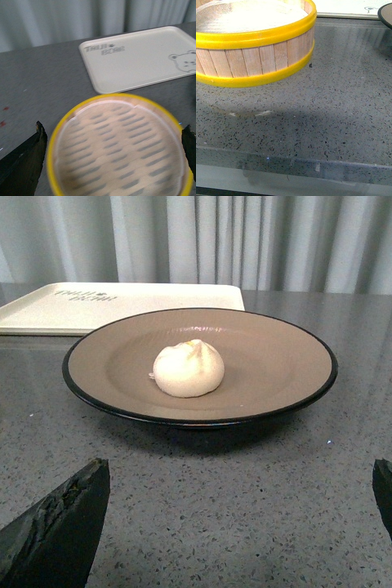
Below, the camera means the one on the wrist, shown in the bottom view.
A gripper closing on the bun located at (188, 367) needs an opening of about 2 inches.
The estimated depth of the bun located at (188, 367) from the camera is 10 inches.
